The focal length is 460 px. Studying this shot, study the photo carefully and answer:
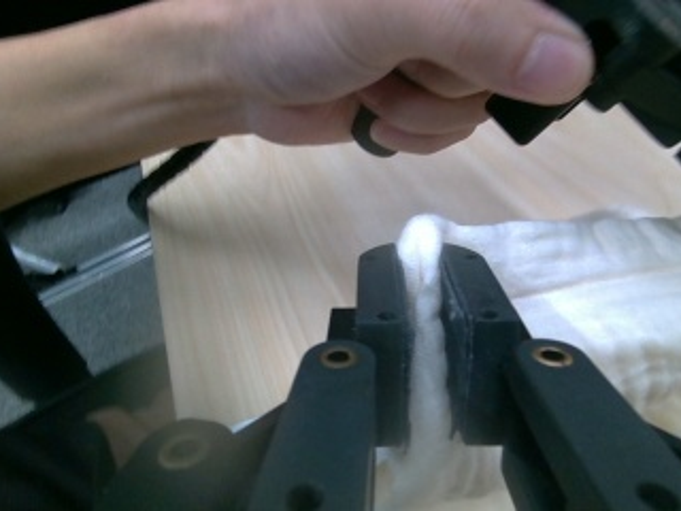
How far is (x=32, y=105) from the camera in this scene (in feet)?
0.618

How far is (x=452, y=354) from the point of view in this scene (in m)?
0.084

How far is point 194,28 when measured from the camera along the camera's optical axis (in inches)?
6.18

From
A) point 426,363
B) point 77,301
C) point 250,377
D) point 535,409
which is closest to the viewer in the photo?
point 535,409

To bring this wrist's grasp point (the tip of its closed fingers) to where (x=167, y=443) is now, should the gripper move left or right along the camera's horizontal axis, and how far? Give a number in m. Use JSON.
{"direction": "left", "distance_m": 0.038}

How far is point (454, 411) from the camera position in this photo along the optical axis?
8.2 centimetres

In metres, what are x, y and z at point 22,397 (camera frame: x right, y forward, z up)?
(-0.302, 0.463, -0.135)

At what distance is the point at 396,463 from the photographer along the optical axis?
0.086m

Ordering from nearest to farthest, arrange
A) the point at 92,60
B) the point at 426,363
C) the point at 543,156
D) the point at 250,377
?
1. the point at 426,363
2. the point at 92,60
3. the point at 250,377
4. the point at 543,156

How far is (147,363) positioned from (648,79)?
1.373 feet

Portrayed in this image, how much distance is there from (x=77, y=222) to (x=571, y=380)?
1.725 metres

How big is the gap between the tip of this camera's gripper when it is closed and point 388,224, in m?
0.132

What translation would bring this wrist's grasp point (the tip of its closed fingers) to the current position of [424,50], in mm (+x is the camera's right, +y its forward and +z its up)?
(4, 2, 58)

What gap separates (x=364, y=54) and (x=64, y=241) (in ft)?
5.291

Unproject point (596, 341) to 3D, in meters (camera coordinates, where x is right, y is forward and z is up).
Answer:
(0.055, 0.095, -0.019)

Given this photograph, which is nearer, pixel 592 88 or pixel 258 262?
pixel 592 88

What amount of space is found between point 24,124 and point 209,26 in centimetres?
9.4

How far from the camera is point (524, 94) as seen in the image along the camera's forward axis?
4.14 inches

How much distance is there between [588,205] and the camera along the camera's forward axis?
21.5 centimetres

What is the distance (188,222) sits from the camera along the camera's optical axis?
28.6cm

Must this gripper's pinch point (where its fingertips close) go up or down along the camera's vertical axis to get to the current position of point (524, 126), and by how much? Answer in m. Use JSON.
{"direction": "up", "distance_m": 0.044}

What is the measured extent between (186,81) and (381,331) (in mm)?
134

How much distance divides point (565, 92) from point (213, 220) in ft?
0.723

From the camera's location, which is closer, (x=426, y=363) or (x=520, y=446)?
(x=520, y=446)

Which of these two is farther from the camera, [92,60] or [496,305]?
[92,60]

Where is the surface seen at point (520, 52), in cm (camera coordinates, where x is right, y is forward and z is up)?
(4.0, 9.9, 4.5)

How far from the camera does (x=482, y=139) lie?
26.7 cm
